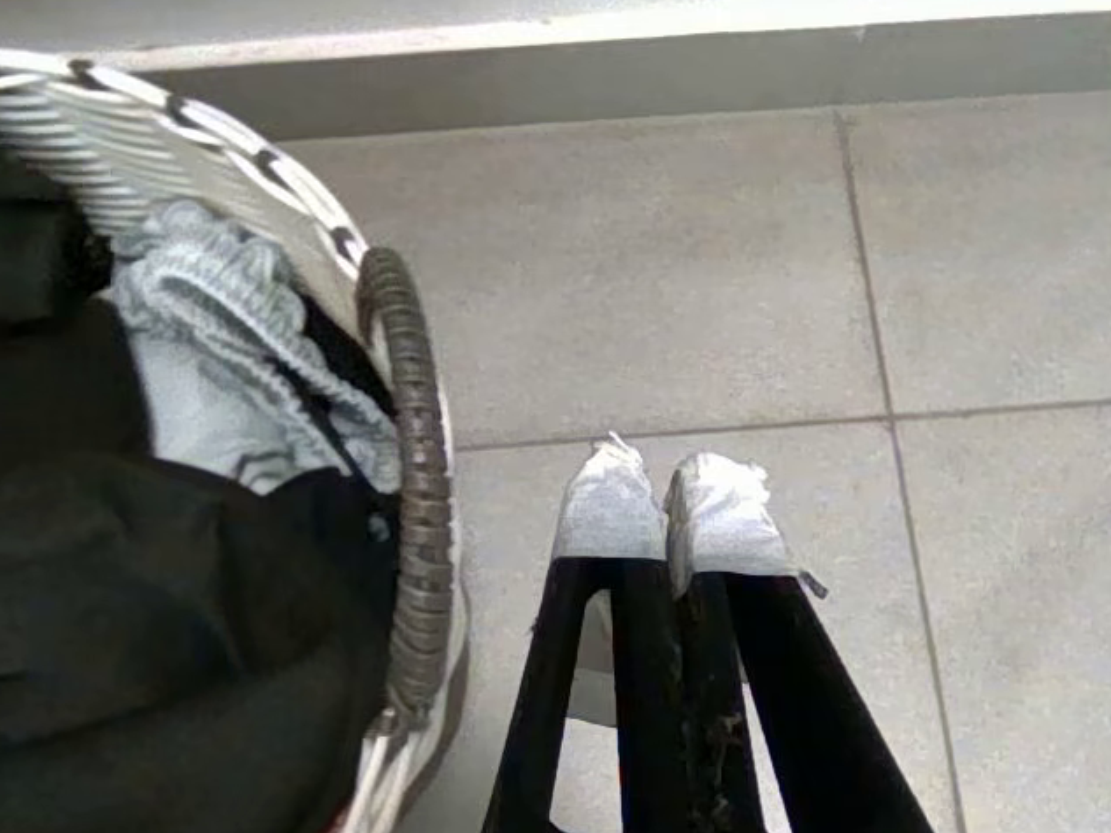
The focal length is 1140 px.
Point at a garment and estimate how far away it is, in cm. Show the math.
Position in the image: (267, 420)
Opposite edges: (153, 431), (306, 331)
Size in the image = √((306 - 153)² + (431 - 331)²) = 183 px
Physical size ≈ 6.8 cm
Depth = focal length × physical size / size in the image = 1140 × 6.8 / 183 = 42.4 cm
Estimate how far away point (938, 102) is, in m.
0.76
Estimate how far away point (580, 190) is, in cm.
74.7
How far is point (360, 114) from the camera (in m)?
0.73
